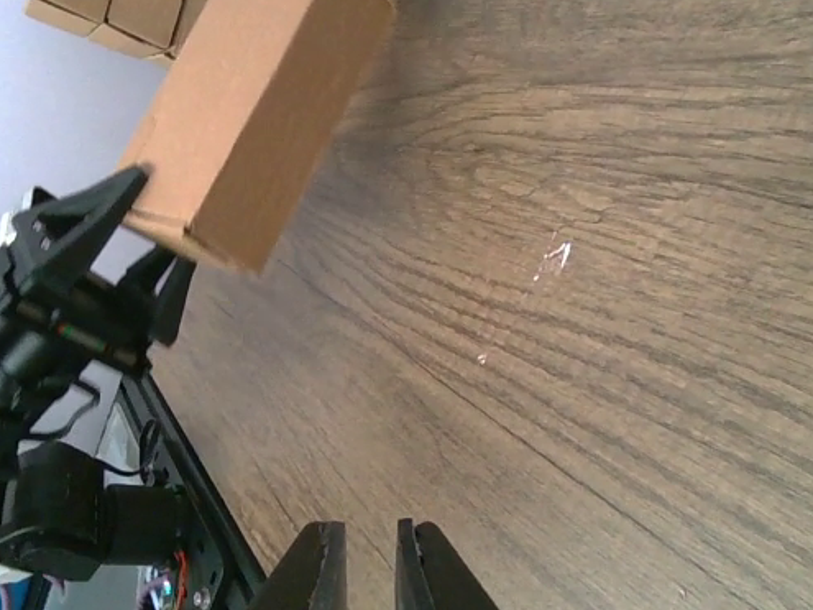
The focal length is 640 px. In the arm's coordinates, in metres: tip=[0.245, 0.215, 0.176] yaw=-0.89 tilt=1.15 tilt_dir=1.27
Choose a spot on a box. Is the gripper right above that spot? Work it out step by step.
Box: pixel (252, 101)
Going straight down, the gripper lands at: (805, 587)
Offset right in the image: about -0.162 m
Offset up in the image: about 0.239 m
Image right, in the arm's axes = (cos(yaw), sin(yaw)) = (cos(-0.89), sin(-0.89)) = (0.629, -0.777)
Image up, in the arm's axes = (-sin(yaw), cos(yaw)) = (0.777, 0.629)
Move = offset right * image right + offset up * image up = -0.162 * (0.629, -0.777) + 0.239 * (0.777, 0.629) = (0.084, 0.276) m
Target = tip + move = (0.245, 0.215) + (0.084, 0.276) = (0.329, 0.491) m
Distance to move = sqrt(0.084^2 + 0.276^2) = 0.288 m
Lined up (within 0.02 m)? 0.288 >= 0.02, so no
